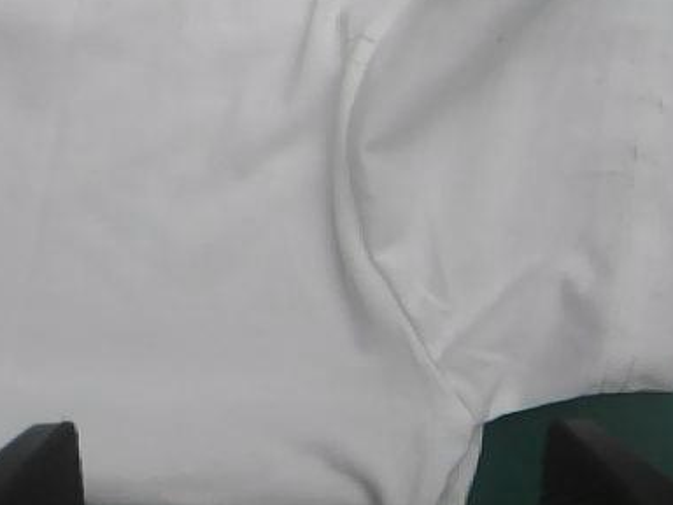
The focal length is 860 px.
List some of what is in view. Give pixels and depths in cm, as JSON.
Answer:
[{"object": "T-shirt", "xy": [176, 137], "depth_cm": 28.6}]

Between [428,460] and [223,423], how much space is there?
6.7 cm

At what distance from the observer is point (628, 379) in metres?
0.267

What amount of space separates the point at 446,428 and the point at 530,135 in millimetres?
95

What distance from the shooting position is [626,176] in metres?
0.267

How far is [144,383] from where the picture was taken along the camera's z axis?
0.284m

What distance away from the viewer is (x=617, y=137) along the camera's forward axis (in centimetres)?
26.8

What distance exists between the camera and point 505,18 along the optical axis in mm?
245

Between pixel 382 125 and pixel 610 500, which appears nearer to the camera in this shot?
pixel 610 500

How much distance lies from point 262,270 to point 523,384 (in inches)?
3.54

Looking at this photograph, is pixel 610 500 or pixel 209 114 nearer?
pixel 610 500

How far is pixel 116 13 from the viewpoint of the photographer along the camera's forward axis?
28.9 centimetres

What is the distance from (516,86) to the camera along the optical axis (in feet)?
0.893

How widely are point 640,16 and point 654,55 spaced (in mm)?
12

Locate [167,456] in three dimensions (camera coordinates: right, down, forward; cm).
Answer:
(-5.5, 6.6, 27.9)

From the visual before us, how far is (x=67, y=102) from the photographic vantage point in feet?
0.957

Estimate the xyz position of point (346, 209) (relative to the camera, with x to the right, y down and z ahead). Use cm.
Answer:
(0.3, -1.4, 27.9)
